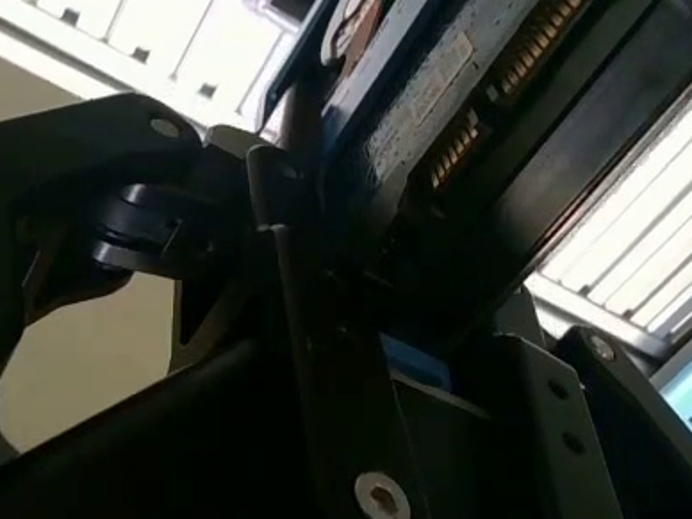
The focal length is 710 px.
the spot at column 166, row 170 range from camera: 105 mm.
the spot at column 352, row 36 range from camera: 161 mm.
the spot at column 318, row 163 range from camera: 135 mm.
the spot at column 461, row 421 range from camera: 97 mm.
